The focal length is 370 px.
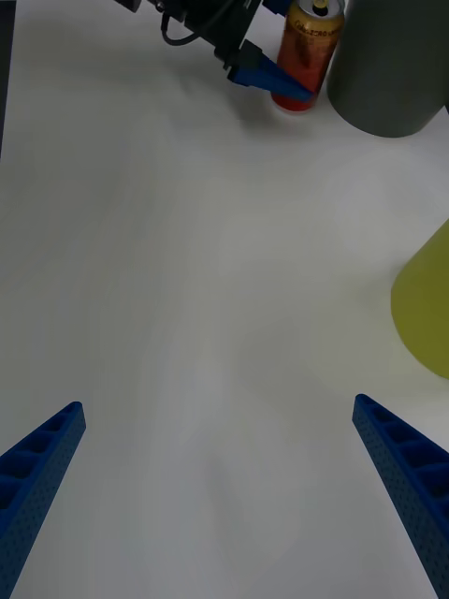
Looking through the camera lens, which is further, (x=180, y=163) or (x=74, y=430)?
(x=180, y=163)

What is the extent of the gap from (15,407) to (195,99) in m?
0.418

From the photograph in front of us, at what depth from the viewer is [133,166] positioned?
42.3 cm

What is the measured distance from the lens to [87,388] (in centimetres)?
33.1

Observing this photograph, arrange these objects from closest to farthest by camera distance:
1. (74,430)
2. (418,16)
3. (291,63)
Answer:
1. (74,430)
2. (418,16)
3. (291,63)

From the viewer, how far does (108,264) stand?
1.235 ft

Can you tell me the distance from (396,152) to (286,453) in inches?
16.57

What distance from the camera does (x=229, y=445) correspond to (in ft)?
1.091

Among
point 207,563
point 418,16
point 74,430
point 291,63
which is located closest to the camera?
point 74,430

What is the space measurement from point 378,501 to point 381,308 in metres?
0.193

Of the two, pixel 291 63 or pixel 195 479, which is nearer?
pixel 195 479

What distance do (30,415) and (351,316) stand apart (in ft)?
1.070

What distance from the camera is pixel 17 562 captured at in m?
0.103

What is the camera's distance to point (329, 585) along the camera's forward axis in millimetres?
309

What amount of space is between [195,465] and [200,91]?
1.492 feet

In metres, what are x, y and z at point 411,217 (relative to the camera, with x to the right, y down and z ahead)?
(0.239, -0.107, 0.459)

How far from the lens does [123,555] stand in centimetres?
29.0

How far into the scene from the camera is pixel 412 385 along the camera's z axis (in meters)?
0.383

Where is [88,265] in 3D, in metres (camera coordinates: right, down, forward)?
(-0.134, -0.038, 0.372)

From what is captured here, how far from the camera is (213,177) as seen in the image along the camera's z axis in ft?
1.433

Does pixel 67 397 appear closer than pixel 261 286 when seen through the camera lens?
Yes

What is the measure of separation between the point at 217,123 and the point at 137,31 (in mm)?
190

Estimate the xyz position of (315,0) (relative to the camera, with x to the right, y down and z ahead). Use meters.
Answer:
(0.102, -0.323, 0.389)
